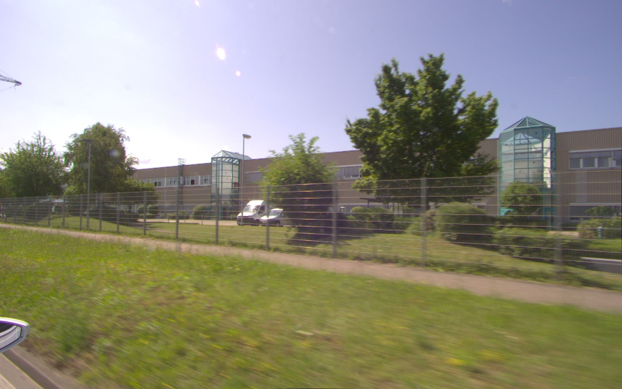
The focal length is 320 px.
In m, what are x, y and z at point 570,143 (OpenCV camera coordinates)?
(28.00, -5.91, 34.36)

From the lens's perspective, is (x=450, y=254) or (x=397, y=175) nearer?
(x=450, y=254)

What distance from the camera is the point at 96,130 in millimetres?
27994

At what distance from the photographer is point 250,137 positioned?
1136 inches

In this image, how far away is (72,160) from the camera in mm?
27818

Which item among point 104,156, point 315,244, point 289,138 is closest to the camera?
point 315,244

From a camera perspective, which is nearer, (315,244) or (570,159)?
(315,244)

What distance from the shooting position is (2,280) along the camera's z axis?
518cm

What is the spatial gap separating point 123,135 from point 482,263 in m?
32.6

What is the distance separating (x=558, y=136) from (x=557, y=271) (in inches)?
1473

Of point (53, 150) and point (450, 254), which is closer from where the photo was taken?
point (450, 254)

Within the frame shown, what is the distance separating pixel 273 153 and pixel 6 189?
38434 mm

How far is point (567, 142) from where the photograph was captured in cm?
3448

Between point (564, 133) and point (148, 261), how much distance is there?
42243 millimetres

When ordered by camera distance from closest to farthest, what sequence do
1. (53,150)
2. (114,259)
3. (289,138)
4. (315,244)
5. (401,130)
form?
(114,259) → (315,244) → (289,138) → (401,130) → (53,150)

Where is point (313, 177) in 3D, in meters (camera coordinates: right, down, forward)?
(0.07, -0.77, 11.27)

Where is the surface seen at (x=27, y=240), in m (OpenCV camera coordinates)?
(-11.12, 1.50, 12.46)

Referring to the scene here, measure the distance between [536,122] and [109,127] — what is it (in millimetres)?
42616

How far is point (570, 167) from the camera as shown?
127 feet

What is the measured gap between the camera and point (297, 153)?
463 inches

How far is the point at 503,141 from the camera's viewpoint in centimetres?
4102

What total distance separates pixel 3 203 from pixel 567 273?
1522 inches

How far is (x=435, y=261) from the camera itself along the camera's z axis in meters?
7.48
